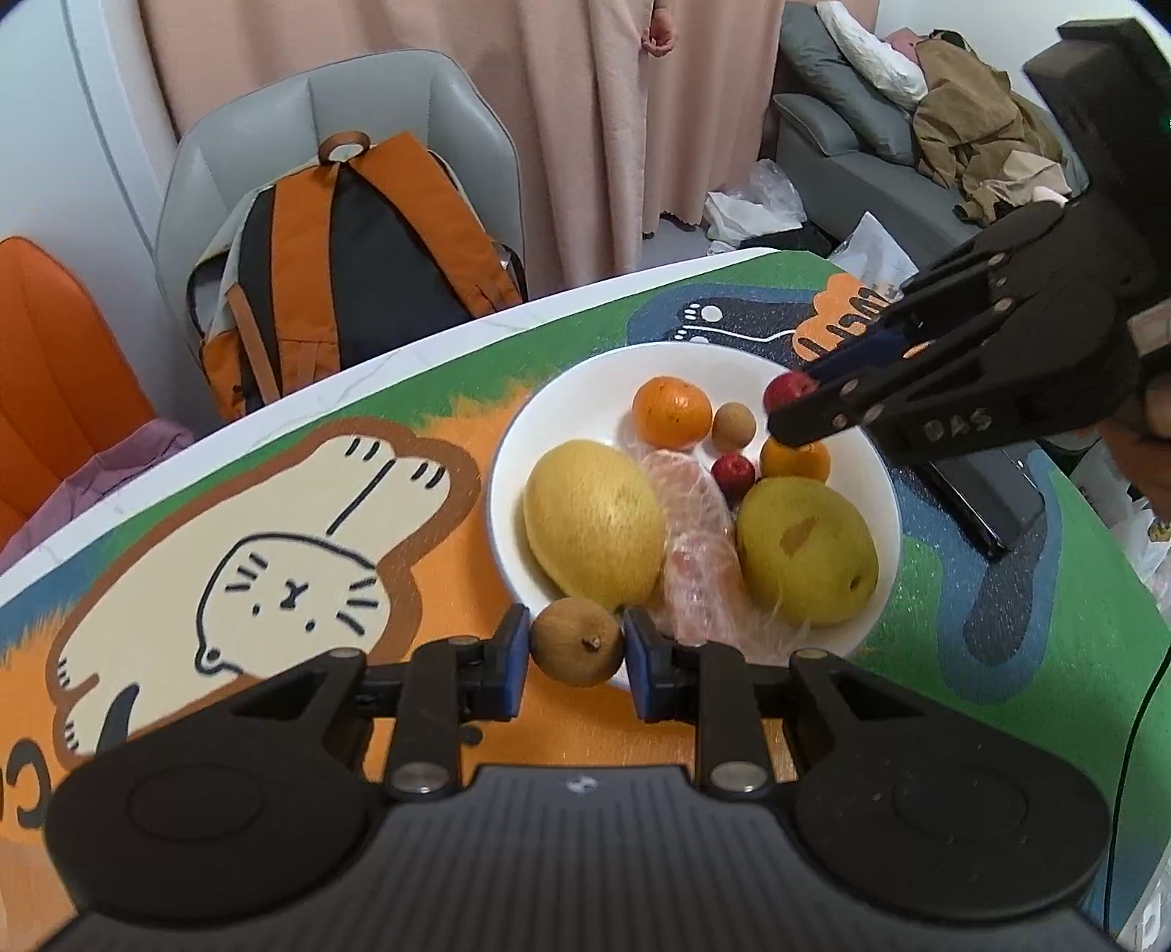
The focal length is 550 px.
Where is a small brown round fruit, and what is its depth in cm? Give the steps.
Location: (578, 641)
Edge pixels: (577, 597), (577, 687)
Size in the image = 687 − 597 = 90 px
True size ≈ 2.6 cm
Distance = focal length × true size ÷ size in the image = 550 × 2.6 ÷ 90 = 15.9 cm
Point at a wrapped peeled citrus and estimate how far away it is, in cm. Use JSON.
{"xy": [696, 543], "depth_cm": 23.1}
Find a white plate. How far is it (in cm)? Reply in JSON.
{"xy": [882, 512], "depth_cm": 25.0}
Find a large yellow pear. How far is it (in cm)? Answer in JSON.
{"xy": [592, 529], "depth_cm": 21.8}
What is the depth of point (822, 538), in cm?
20.7
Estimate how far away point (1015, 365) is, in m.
0.100
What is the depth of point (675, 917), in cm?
3.7
